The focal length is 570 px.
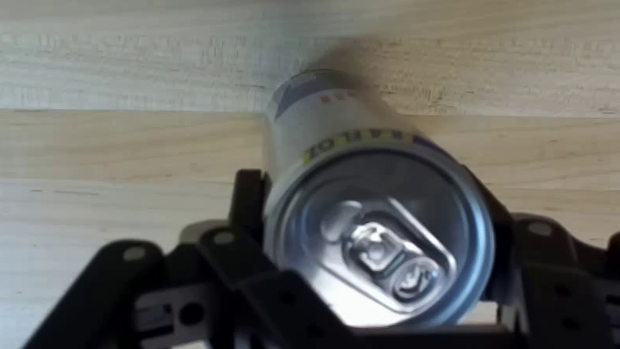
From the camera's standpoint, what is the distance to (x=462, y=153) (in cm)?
27.6

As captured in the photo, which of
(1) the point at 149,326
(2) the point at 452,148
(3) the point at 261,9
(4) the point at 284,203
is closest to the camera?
(1) the point at 149,326

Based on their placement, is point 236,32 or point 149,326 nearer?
point 149,326

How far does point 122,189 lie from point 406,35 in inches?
5.96

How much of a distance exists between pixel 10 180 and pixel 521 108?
243mm

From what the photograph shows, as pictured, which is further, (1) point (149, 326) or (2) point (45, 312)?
(2) point (45, 312)

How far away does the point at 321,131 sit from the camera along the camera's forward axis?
0.498 ft

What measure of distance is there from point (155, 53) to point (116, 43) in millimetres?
18

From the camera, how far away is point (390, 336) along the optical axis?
101mm

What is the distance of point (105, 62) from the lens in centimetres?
25.4

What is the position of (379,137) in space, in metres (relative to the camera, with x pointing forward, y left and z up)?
(0.140, -0.016, 0.009)

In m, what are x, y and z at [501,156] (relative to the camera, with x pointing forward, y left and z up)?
(0.277, -0.088, 0.009)

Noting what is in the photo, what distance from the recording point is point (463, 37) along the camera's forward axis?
26.0cm

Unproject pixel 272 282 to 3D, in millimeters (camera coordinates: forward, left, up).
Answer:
(102, 7, -19)

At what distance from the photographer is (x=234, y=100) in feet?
0.861

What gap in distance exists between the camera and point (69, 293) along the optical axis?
0.103 m

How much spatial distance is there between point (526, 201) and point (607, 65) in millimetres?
70

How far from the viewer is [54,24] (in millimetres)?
248

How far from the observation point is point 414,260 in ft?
0.462

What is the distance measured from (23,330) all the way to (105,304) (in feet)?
0.750

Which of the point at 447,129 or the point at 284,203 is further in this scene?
the point at 447,129

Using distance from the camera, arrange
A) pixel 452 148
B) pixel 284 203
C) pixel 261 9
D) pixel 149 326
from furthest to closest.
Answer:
pixel 452 148 > pixel 261 9 > pixel 284 203 > pixel 149 326

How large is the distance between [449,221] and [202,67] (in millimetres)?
155
